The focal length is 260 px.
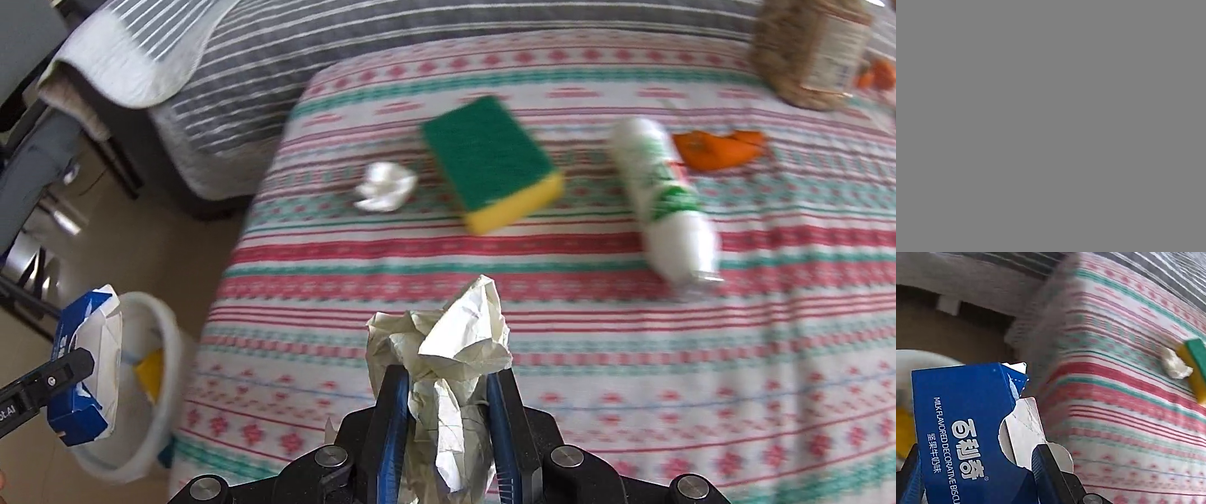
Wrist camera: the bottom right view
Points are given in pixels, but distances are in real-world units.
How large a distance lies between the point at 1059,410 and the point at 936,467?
16.6cm

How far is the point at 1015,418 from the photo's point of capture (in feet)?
0.413

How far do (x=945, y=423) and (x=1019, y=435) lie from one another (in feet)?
0.114

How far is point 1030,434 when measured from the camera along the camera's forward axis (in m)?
0.125

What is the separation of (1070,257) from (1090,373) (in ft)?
0.735

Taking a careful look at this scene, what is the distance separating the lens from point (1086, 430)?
23.3 cm

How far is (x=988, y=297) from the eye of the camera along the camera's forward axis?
1.686 feet

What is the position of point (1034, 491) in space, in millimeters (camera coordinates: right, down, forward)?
(-5, 50, 109)

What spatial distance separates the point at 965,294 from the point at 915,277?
115 millimetres

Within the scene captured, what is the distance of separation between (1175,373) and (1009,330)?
36.0 cm

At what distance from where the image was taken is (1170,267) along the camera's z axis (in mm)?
455

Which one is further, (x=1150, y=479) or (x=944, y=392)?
(x=1150, y=479)

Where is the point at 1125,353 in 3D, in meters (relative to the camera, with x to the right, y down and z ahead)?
(0.090, -0.028, 0.305)

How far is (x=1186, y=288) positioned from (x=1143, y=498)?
430 millimetres

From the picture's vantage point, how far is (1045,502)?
0.094m

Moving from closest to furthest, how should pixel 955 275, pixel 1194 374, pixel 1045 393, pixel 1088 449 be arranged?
pixel 1088 449
pixel 1045 393
pixel 1194 374
pixel 955 275

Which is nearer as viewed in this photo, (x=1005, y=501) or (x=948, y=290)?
(x=1005, y=501)

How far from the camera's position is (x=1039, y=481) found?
10.4 cm

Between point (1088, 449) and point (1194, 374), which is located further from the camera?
point (1194, 374)

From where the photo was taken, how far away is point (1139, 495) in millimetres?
218

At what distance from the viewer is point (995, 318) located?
68.4cm

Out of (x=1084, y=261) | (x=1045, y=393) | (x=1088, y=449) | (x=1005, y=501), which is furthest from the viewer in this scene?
(x=1084, y=261)

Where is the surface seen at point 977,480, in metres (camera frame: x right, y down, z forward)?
(-0.030, 0.044, 0.103)
